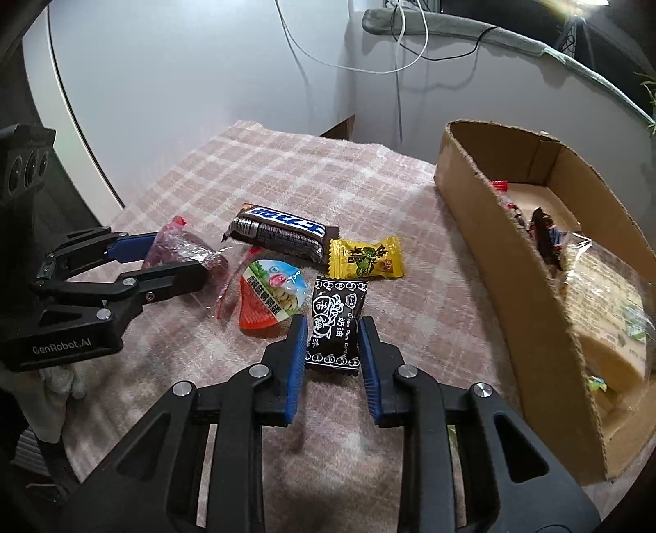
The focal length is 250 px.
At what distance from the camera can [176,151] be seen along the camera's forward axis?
11.60 inches

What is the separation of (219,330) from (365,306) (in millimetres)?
91

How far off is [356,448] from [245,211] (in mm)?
152

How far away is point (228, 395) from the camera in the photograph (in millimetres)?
64

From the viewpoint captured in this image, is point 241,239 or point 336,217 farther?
point 336,217

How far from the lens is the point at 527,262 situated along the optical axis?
0.293 feet

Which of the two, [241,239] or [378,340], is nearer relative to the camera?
[378,340]

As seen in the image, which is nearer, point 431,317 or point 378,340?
point 378,340

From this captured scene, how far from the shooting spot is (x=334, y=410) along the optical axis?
11.2 cm

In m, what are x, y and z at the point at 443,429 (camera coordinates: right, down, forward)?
(0.030, 0.045, 0.051)

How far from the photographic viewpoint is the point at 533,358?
0.287 ft

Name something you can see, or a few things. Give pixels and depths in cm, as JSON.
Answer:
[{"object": "yellow candy", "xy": [365, 258], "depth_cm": 15.7}, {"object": "orange cup snack", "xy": [271, 299], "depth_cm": 13.6}, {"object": "long cardboard box", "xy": [492, 230], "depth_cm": 12.0}, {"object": "black plum candy", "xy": [334, 328], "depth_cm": 11.8}, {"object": "brown chocolate bar", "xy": [283, 234], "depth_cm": 15.4}]

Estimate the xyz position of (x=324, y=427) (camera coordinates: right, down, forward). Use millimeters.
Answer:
(-3, 84, 106)

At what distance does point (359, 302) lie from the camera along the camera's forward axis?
12.4 cm

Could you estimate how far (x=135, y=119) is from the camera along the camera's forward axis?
0.217m

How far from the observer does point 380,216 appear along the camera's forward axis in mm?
191

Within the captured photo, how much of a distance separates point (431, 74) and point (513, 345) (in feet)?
1.967

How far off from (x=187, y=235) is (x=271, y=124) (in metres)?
0.371
